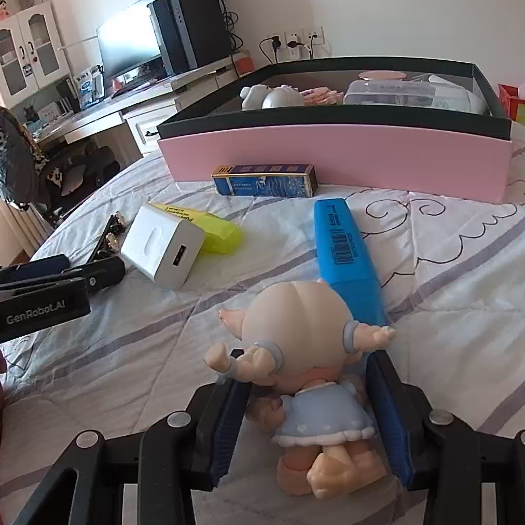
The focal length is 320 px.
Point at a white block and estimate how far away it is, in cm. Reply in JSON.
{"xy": [161, 243], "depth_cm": 16.6}
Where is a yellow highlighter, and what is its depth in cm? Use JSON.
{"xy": [224, 236], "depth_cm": 18.4}
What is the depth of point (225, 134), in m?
0.223
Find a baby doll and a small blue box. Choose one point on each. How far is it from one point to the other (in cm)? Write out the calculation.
Baby doll: at (300, 334), depth ~ 9.7 cm
Small blue box: at (233, 180), depth ~ 22.9 cm
Difference across the image ~ 10.6 cm
Depth difference = 22.9 - 9.7 = 13.2 cm
Distance = sqrt(difference across the image**2 + depth difference**2) = sqrt(10.6**2 + 13.2**2) = 16.9 cm
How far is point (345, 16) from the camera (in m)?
0.973
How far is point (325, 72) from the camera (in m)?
0.363
